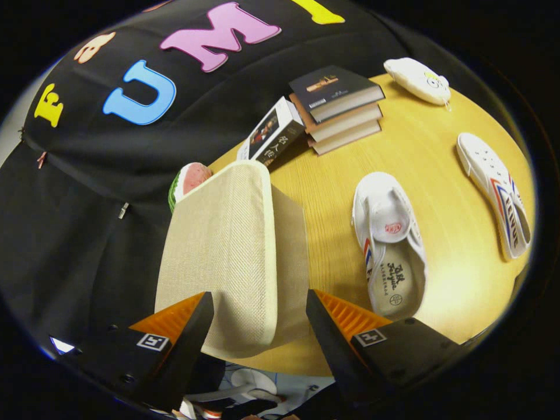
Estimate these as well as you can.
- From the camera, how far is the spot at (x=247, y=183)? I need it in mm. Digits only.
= 235
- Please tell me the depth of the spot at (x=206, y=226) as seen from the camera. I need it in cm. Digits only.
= 24.0
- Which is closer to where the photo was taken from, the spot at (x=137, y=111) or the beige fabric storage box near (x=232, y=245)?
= beige fabric storage box near (x=232, y=245)
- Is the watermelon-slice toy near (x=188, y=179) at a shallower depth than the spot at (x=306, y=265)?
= No
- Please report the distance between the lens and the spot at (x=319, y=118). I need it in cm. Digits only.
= 34.8
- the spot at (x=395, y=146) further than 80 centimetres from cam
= No
